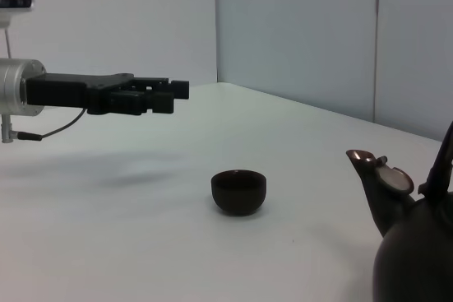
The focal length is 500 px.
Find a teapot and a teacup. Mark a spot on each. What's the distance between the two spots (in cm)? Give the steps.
Teapot: pixel (411, 257), depth ≈ 25.9 cm
Teacup: pixel (238, 191), depth ≈ 43.6 cm
Offset across the image ≈ 7.3 cm
Depth offset = 43.6 - 25.9 = 17.7 cm
Distance = sqrt(offset across the image^2 + depth offset^2) = sqrt(7.3^2 + 17.7^2) = 19.1 cm
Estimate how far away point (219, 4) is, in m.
0.982
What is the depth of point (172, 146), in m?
0.644
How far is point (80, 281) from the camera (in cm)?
36.0
